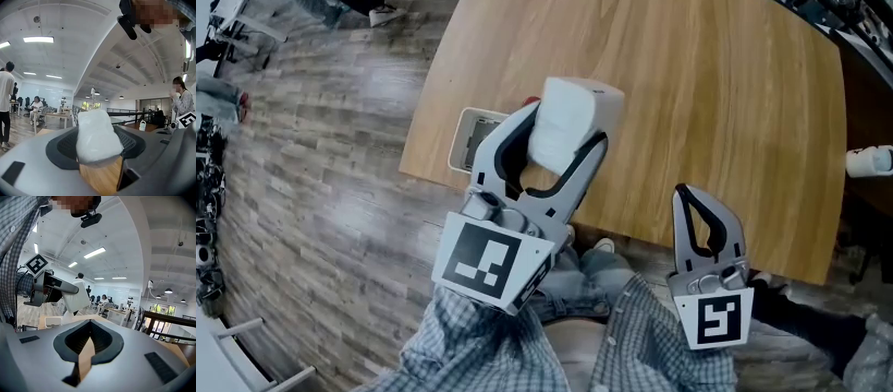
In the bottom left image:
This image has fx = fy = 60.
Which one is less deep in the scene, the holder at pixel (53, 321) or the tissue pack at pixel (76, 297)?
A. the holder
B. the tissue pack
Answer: B
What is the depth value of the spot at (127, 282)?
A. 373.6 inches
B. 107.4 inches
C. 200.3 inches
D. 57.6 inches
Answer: C
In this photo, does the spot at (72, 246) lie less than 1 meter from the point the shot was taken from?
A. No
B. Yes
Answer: A
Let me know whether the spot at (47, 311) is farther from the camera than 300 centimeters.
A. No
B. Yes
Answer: A
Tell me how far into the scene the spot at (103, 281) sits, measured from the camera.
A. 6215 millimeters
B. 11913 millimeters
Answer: A
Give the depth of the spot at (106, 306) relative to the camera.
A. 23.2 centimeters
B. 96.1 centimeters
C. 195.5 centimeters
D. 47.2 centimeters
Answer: C
